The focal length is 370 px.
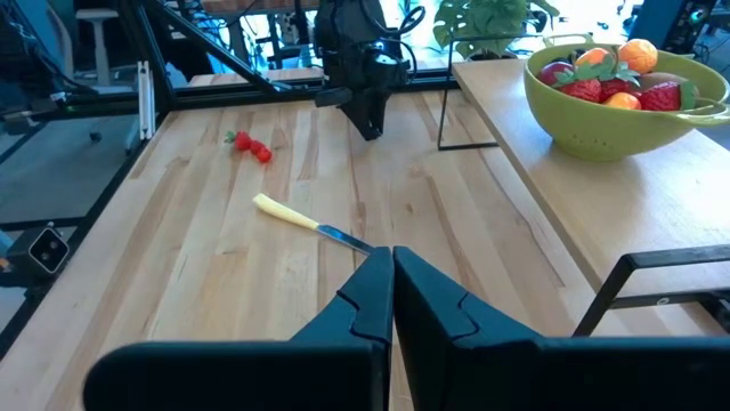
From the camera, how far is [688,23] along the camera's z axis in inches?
66.66

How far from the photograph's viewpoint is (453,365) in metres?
0.060

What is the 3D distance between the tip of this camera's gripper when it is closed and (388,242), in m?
0.363

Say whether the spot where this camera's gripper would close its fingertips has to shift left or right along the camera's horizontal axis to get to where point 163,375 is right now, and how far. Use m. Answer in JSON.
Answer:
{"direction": "left", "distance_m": 0.029}

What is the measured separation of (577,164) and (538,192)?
2.32 inches

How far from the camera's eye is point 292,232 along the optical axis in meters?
0.489

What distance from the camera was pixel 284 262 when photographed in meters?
0.452

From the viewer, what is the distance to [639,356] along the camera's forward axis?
35 mm

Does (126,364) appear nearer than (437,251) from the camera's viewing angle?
Yes

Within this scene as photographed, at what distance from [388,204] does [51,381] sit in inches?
16.20

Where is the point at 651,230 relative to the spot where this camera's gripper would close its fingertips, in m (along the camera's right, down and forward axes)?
(0.206, 0.001, 0.166)

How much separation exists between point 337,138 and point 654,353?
645 mm

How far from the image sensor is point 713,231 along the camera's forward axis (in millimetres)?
271

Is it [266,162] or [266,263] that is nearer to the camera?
[266,263]

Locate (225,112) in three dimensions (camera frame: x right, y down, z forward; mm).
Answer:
(-281, -188, 757)

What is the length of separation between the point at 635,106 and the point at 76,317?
57.0cm

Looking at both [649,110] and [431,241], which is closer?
[649,110]

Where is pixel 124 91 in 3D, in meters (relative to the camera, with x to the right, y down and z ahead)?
(-0.498, -0.235, 0.769)

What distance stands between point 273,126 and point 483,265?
46.9cm

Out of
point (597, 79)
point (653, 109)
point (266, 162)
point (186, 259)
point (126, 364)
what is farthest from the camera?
point (266, 162)

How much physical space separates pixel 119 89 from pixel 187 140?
0.809 ft

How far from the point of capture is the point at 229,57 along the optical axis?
715mm

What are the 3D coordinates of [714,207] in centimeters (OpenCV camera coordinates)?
(27.8, 0.2, 29.0)

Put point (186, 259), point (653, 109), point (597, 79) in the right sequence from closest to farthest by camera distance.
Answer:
point (653, 109)
point (597, 79)
point (186, 259)

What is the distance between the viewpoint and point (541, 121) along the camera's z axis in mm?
338

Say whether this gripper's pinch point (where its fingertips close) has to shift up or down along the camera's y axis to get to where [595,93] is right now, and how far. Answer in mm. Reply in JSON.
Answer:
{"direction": "up", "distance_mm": 108}

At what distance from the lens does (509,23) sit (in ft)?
1.926
